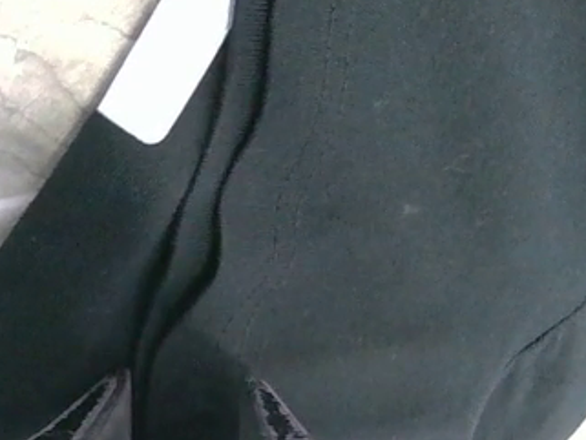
distance from the point at (294, 46) to the black cloth at (453, 137) is roughly 2 inches
In this photo, of the black cloth at (453, 137) and the point at (0, 426), the one closer to the camera is the point at (0, 426).
The image puts the point at (448, 62) at a depth of 6 inches.
The distance between the lens and the point at (294, 46) is 5 inches.
